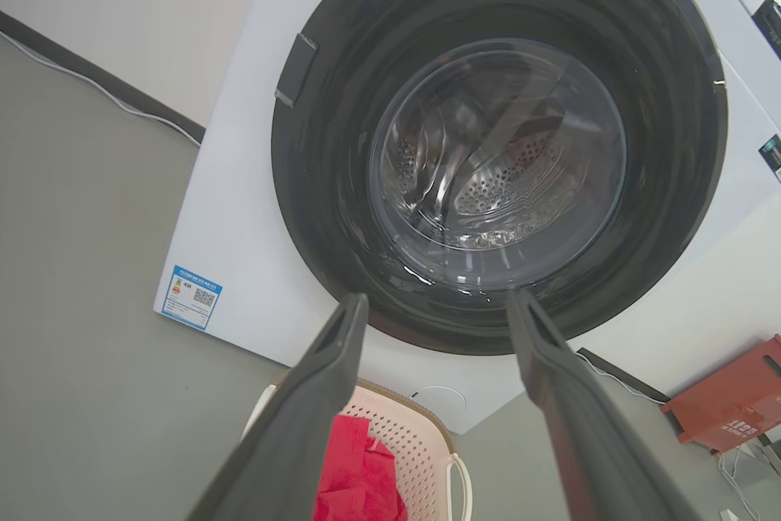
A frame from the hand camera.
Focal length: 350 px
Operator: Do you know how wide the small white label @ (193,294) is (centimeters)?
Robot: ~6.7 cm
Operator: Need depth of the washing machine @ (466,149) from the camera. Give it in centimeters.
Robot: ~42.4 cm
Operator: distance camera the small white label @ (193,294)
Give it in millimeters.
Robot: ~492 mm
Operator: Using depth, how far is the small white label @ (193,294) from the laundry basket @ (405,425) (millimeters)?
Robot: ~371 mm
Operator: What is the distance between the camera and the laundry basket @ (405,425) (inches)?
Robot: ~21.6 in
